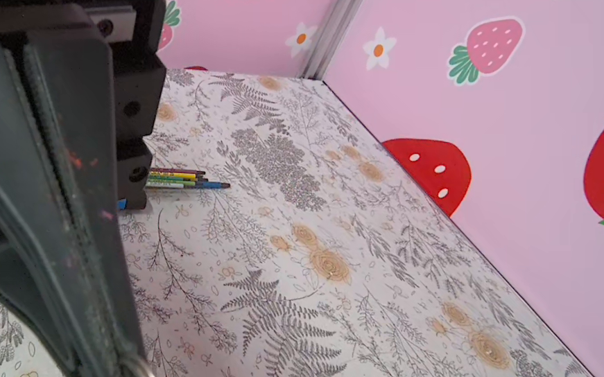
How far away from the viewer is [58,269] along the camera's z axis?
82 mm

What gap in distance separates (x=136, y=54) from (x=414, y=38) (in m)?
0.696

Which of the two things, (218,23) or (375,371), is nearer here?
(375,371)

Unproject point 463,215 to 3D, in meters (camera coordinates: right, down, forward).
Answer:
(0.204, 0.037, 0.727)

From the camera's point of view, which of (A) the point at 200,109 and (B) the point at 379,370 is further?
(A) the point at 200,109

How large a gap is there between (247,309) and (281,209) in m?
0.155

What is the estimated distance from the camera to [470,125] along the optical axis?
724mm

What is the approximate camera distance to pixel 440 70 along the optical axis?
756 mm

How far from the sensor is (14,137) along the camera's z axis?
85 mm

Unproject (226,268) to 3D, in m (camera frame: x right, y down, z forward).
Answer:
(-0.075, 0.073, 0.449)

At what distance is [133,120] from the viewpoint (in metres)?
0.150

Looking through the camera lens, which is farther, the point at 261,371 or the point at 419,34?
the point at 419,34

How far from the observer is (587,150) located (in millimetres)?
629

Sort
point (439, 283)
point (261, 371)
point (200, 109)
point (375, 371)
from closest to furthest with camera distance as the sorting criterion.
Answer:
point (261, 371), point (375, 371), point (439, 283), point (200, 109)

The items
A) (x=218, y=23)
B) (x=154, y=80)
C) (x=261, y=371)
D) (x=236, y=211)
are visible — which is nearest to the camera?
(x=154, y=80)

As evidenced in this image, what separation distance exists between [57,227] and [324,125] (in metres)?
0.686

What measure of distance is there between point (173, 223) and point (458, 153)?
43.8 centimetres

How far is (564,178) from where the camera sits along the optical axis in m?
0.643

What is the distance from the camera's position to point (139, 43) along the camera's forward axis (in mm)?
140

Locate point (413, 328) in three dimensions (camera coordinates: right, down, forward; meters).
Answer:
(0.102, 0.131, 0.511)

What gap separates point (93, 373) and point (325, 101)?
763 mm

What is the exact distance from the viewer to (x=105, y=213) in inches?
3.58

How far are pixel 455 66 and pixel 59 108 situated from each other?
27.76 inches
